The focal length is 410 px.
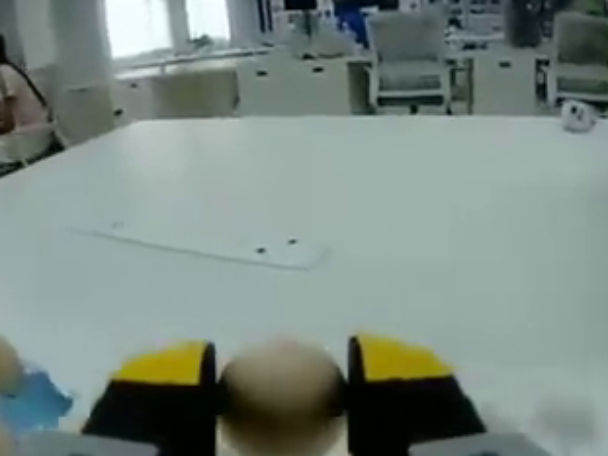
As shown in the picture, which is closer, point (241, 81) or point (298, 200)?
point (298, 200)

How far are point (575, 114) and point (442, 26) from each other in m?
1.688

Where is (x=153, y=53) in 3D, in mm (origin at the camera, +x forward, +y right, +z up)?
(5087, -2121, 2384)

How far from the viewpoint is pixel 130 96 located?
117.65 inches

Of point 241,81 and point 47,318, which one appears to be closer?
point 47,318

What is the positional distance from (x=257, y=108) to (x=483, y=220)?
95.11 inches

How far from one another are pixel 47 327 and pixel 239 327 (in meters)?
0.167

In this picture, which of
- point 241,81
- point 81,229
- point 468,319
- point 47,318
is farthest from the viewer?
point 241,81

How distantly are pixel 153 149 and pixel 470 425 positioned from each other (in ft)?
2.707

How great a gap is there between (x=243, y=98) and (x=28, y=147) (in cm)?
143.9

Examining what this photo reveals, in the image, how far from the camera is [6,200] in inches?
22.86

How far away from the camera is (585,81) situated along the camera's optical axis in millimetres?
1888

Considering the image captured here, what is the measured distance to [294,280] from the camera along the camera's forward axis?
0.352 meters

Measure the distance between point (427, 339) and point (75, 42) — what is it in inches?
177.06

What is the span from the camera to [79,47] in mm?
3555

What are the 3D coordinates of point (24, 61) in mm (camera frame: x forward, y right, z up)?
(3391, -3023, 1654)

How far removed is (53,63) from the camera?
10.658ft

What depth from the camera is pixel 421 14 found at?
2.027m

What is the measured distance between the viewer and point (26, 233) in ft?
1.512

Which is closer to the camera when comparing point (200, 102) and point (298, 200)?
point (298, 200)

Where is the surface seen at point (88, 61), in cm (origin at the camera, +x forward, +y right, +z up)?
(373.1, -234.3, 172.1)

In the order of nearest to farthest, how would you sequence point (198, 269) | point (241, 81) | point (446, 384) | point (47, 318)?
1. point (446, 384)
2. point (47, 318)
3. point (198, 269)
4. point (241, 81)

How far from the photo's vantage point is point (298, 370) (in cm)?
10.1
